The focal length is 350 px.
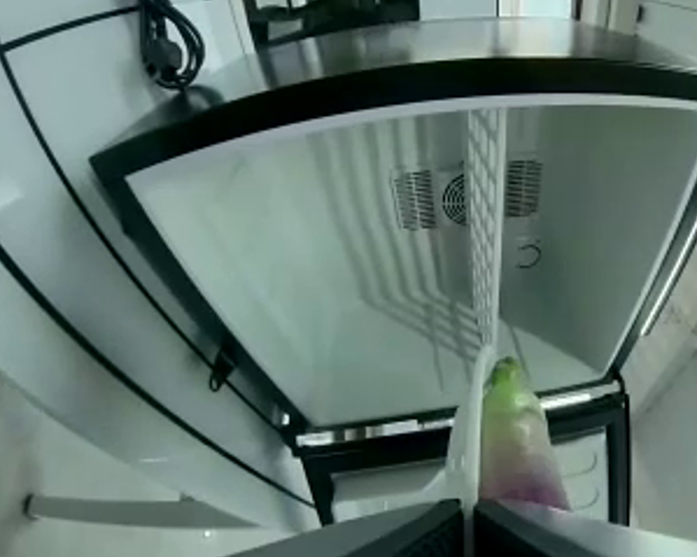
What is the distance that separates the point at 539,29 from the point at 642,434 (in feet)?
12.63

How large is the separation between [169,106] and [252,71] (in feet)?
0.24

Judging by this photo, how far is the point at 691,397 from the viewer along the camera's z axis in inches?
68.92

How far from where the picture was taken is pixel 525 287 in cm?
54.0

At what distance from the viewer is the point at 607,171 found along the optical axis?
0.30 meters

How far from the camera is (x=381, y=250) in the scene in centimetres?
54.4

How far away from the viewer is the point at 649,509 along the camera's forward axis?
219.1 centimetres

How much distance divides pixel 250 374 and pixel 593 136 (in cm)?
46.9

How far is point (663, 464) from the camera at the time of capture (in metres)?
2.05

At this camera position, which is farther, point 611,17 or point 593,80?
point 611,17

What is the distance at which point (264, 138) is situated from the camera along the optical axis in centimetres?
22.1

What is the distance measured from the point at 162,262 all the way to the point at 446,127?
331 millimetres

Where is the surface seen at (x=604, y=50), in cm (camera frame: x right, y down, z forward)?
(16.5, -17.2, 18.7)

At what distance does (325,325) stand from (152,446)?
1.110ft

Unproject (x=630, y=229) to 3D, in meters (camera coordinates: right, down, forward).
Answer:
(0.281, -0.061, 0.285)

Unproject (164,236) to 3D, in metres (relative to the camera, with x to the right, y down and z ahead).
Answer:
(-0.144, -0.034, 0.279)

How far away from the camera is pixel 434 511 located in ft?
0.28

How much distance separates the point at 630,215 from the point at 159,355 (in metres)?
0.47

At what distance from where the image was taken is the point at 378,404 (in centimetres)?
47.3

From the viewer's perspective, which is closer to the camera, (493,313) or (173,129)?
(173,129)

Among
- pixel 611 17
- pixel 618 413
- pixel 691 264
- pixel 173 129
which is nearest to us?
pixel 173 129

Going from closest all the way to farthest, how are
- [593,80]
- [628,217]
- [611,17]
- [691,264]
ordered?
[593,80] < [628,217] < [691,264] < [611,17]

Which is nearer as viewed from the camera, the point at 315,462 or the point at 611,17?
the point at 315,462
